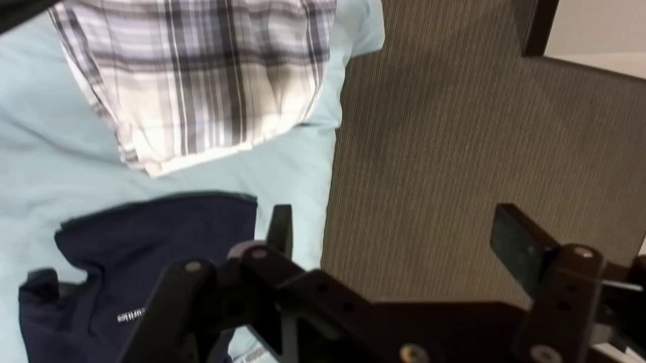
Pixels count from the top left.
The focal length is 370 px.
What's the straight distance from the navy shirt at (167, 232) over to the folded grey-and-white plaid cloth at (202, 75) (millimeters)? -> 178 mm
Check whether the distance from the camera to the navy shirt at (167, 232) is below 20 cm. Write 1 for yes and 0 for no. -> 0
